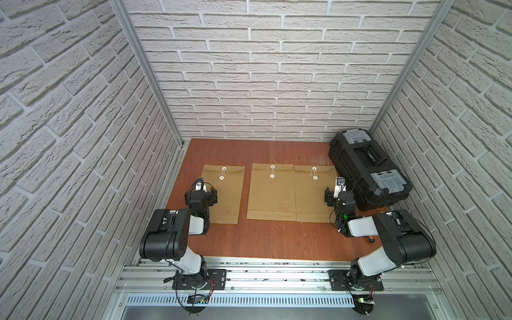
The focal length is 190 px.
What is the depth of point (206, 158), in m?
1.148
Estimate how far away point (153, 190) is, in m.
0.986
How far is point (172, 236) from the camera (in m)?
0.467
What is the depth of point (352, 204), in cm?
71.7
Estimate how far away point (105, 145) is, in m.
0.665
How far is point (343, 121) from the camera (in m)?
1.155
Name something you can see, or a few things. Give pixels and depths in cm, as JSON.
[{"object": "black plastic toolbox", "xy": [357, 159], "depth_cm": 93.9}]
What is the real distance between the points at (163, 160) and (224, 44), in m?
0.677
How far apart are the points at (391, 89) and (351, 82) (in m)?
0.214
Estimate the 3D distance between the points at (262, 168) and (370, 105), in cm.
69.2
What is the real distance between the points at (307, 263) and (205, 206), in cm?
49.4
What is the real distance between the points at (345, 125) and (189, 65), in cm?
91.5
